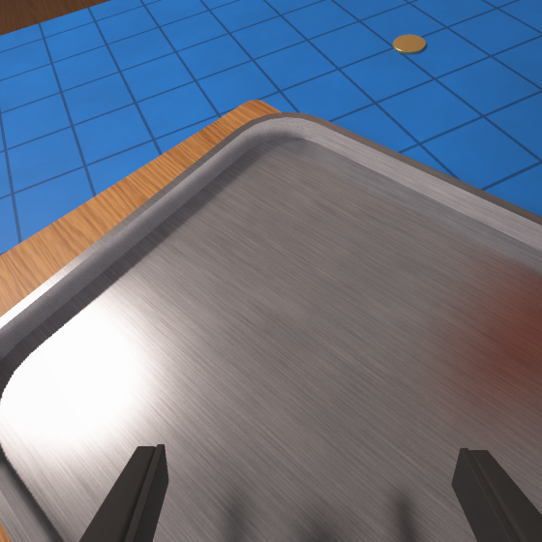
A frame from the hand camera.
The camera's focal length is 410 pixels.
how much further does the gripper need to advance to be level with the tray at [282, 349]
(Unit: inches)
2.9 in

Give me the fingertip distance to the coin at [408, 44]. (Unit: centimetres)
29.5 cm

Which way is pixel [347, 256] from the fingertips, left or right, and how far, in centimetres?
right: 2.6 cm

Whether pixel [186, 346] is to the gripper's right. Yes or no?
no

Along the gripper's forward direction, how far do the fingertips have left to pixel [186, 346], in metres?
0.077 m

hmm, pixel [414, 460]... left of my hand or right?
right

